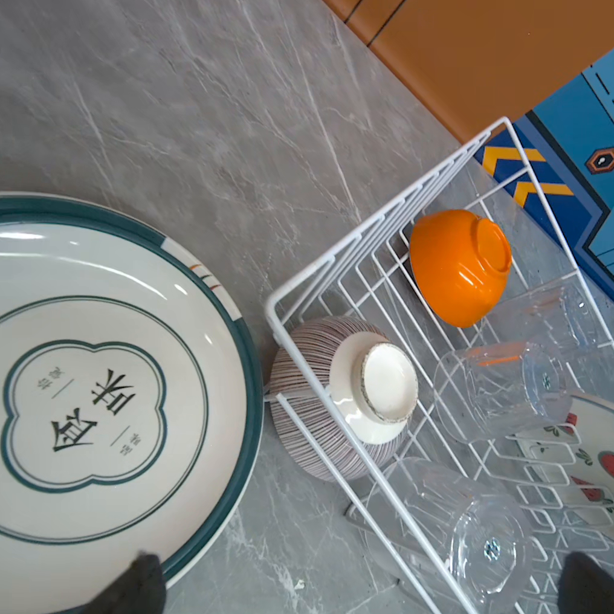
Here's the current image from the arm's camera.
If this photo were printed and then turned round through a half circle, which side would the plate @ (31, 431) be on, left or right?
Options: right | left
right
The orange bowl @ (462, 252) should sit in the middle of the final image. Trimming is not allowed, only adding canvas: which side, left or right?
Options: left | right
right
